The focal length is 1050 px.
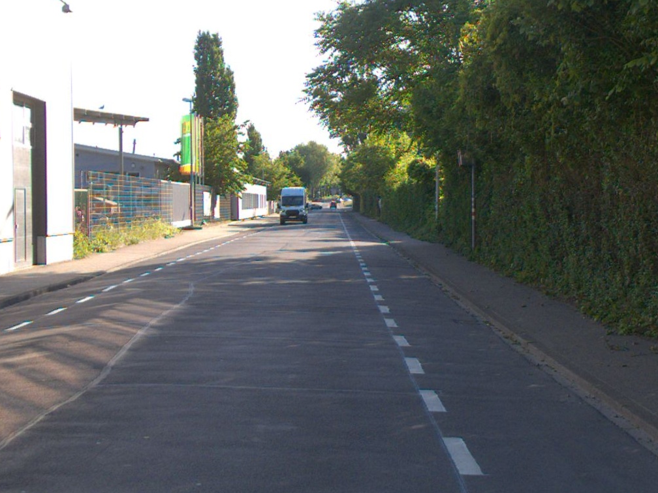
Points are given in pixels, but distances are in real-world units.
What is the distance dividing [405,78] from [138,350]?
20966 mm

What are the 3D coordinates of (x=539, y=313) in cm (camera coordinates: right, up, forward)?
(284, -87, 1420)

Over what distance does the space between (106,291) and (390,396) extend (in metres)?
11.2

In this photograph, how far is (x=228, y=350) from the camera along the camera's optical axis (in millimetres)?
10436

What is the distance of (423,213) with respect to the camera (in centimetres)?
4948

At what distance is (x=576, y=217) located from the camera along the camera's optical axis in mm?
16622

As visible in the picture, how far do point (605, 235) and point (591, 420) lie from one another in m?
8.15

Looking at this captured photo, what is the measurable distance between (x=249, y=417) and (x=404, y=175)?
5301cm

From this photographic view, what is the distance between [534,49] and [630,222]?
98.7 inches

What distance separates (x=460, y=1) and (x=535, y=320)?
49.2 feet

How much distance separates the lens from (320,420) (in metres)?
7.14

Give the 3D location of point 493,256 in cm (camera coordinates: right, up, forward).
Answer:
(401, -24, 2569)

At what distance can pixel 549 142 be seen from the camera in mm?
17423

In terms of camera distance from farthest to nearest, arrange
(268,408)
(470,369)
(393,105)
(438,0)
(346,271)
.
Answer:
1. (393,105)
2. (438,0)
3. (346,271)
4. (470,369)
5. (268,408)

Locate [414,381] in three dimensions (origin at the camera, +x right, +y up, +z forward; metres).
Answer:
(0.73, -1.08, 8.91)

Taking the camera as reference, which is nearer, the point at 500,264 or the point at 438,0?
the point at 500,264

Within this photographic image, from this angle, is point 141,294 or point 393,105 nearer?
point 141,294

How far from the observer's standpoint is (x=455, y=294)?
1767cm

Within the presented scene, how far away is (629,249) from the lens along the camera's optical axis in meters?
14.0

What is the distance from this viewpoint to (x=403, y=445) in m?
6.57

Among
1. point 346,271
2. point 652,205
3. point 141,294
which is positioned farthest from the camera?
point 346,271

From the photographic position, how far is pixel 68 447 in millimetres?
6494

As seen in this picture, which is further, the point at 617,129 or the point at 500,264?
the point at 500,264
